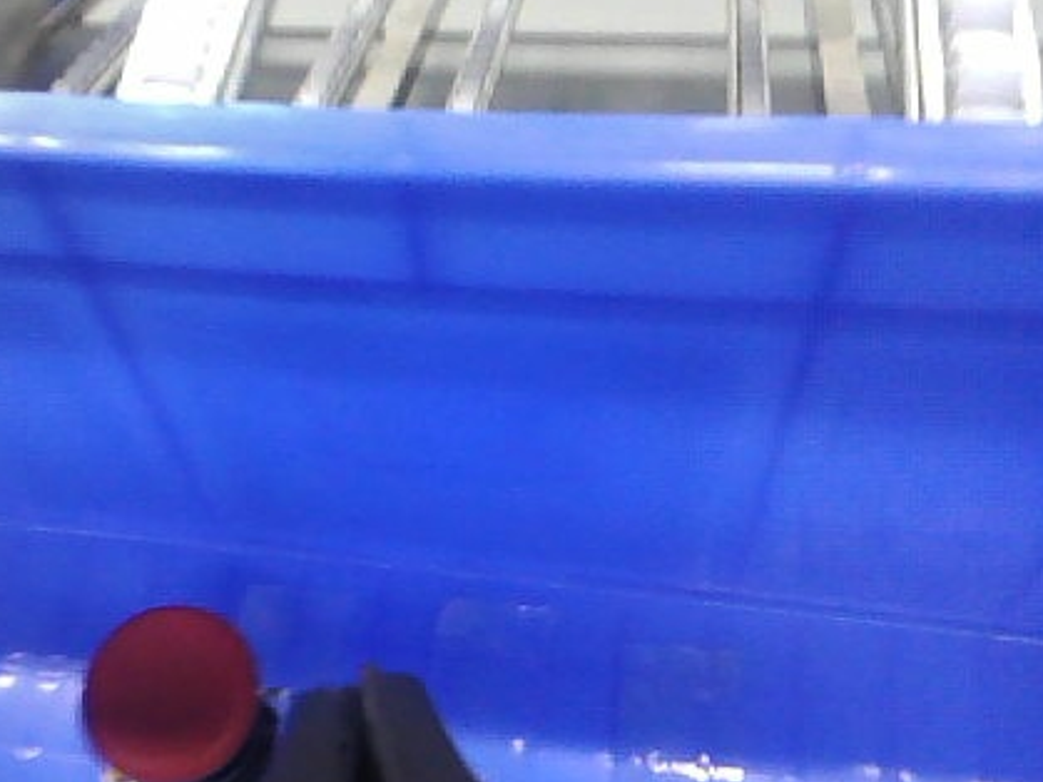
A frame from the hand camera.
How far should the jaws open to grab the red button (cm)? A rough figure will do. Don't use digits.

four centimetres

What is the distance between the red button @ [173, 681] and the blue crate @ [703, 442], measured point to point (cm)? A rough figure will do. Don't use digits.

twelve centimetres

